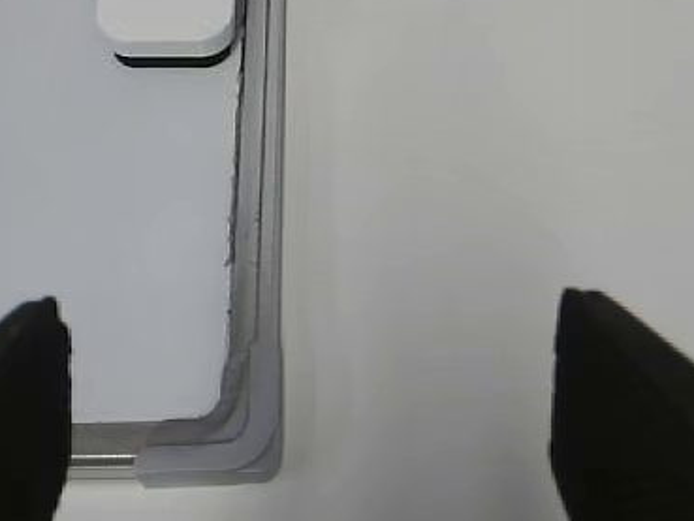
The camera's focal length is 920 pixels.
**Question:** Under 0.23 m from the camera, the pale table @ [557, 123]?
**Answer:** No.

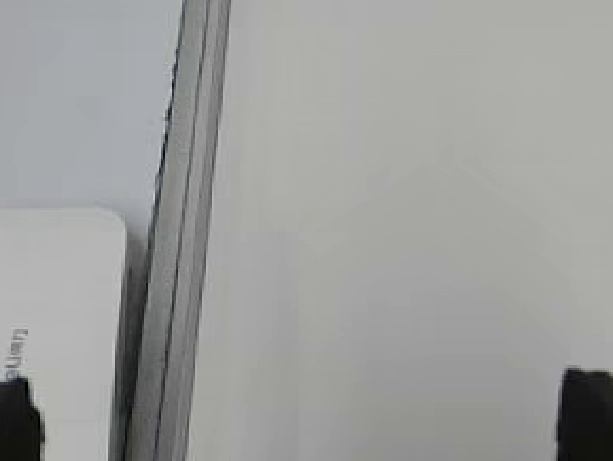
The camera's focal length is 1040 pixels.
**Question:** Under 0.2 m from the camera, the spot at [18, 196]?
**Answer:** No.

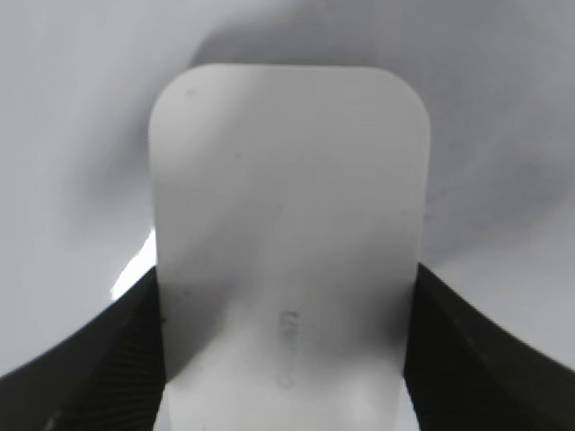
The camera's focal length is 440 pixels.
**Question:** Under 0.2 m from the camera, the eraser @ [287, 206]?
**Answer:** Yes.

